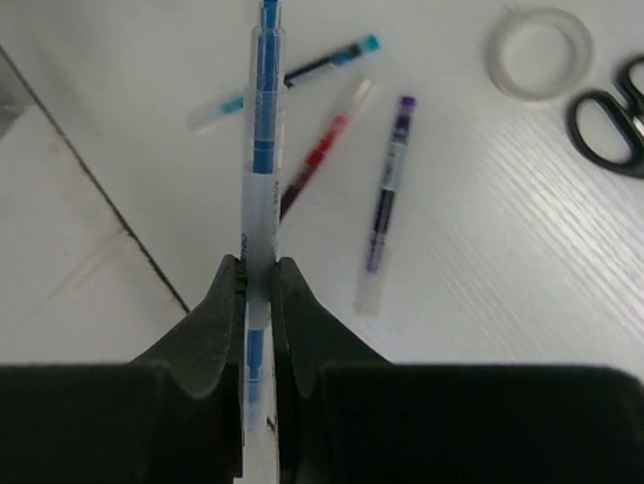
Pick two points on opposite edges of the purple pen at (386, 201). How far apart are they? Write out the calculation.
True size ≈ 11.4 cm
Edge pixels: (371, 274), (408, 96)
Size in the image = √((408 − 371)² + (274 − 96)²) = 182 px
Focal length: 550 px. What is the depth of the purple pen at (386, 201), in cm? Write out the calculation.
Distance from the camera = focal length × true size / size in the image = 550 × 11.4 / 182 = 34.5 cm
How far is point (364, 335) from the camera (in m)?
0.35
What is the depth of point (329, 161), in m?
0.35
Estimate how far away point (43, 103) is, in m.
0.43
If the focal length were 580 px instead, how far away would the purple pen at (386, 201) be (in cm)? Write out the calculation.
Distance from the camera = focal length × true size / size in the image = 580 × 11.4 / 182 = 36.3 cm
